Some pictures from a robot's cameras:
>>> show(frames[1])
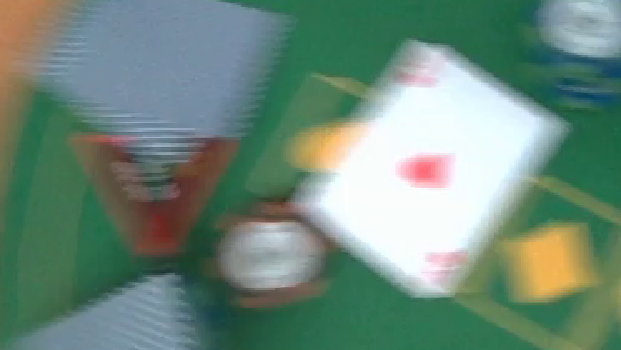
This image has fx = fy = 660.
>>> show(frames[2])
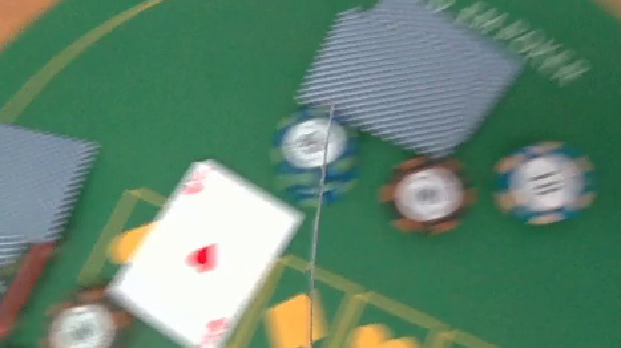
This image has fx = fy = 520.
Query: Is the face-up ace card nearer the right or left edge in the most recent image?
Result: Left
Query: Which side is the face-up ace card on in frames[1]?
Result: Right
